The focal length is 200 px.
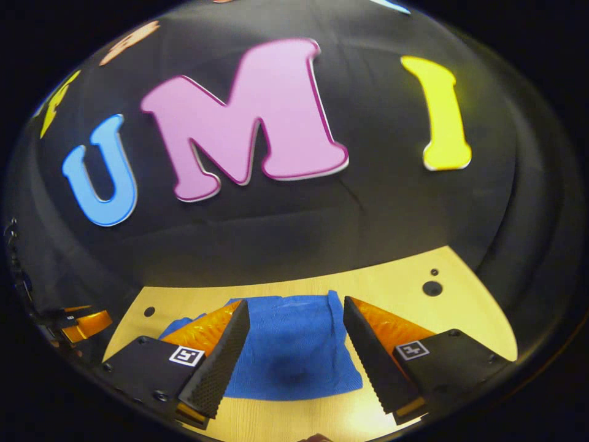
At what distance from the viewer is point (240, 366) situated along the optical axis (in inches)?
10.46

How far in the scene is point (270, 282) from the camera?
51.6cm

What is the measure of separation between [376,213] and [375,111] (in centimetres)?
23.9

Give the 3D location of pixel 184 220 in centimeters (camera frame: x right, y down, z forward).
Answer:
(-24.5, -0.4, 38.9)

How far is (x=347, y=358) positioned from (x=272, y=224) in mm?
341

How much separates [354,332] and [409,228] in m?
0.402

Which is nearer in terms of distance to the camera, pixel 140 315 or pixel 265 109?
pixel 265 109

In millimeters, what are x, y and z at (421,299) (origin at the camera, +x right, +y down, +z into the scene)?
(298, 204, 353)

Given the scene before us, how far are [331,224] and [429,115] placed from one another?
0.343 metres

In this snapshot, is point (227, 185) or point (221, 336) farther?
point (227, 185)

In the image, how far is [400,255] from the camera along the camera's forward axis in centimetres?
48.7

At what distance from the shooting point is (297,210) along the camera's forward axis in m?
0.391

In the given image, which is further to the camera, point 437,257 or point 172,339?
point 437,257

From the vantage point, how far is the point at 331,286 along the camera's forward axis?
1.533ft

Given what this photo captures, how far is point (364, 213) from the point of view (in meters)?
0.400

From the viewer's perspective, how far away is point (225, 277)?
49.7cm

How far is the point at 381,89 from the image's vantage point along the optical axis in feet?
0.820
